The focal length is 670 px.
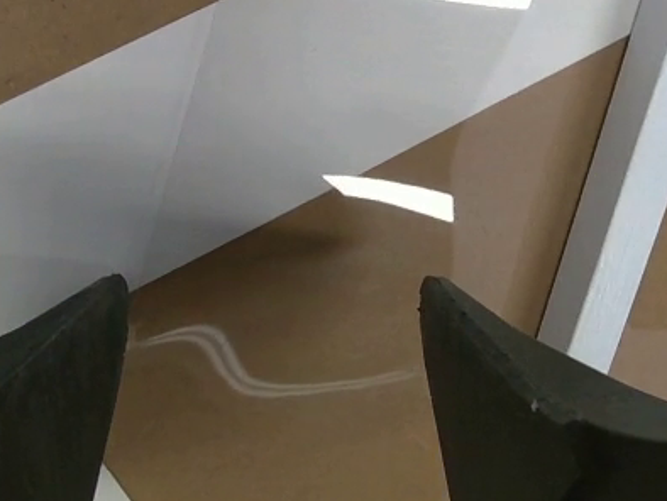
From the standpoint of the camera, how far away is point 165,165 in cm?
14.5

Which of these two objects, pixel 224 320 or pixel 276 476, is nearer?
pixel 224 320

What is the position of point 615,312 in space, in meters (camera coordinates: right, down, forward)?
(0.085, 0.018, 0.204)

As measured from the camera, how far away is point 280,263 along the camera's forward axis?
0.164m

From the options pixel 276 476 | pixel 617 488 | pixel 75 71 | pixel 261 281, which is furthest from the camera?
pixel 276 476

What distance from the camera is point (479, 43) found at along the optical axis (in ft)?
0.525

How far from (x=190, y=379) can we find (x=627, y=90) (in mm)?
136

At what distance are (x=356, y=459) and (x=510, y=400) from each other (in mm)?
119

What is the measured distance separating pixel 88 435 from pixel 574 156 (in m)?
0.138

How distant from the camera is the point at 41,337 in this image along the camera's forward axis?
0.104m

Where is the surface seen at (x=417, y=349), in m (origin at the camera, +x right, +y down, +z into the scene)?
(0.023, 0.028, 0.191)

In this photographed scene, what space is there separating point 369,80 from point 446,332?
0.063 meters

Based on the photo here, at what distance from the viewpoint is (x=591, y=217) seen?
18.7 cm

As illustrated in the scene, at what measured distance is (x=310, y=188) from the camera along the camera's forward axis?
0.160m

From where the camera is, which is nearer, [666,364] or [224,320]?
[224,320]

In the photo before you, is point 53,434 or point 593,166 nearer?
point 53,434

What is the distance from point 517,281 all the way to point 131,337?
0.352 ft

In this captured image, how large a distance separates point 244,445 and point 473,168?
9.6 centimetres

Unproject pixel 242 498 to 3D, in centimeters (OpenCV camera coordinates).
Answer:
(-2.6, 7.0, 19.0)

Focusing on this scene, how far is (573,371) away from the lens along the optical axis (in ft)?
0.306

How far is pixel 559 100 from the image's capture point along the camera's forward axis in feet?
0.570

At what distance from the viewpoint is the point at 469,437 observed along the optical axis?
0.109 m

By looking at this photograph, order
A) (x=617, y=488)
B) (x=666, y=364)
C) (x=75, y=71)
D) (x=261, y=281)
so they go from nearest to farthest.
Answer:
1. (x=617, y=488)
2. (x=75, y=71)
3. (x=261, y=281)
4. (x=666, y=364)
